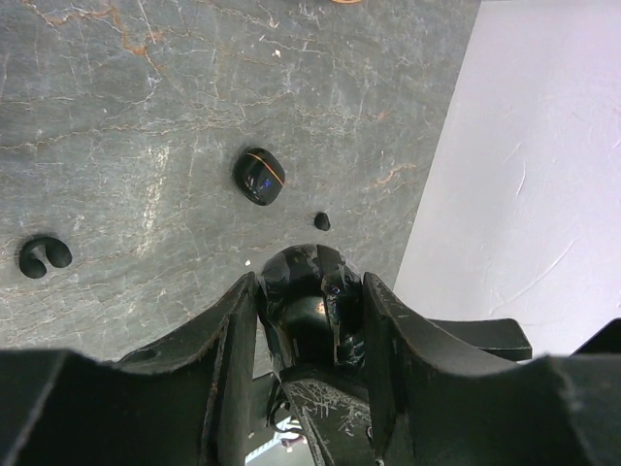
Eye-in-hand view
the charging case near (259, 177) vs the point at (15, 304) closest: point at (15, 304)
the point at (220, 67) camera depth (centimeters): 30
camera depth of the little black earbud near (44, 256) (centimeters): 23
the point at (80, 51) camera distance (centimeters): 22
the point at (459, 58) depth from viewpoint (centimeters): 72
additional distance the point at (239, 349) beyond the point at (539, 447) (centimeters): 6
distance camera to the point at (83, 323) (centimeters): 27
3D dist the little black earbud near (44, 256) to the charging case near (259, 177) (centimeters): 17
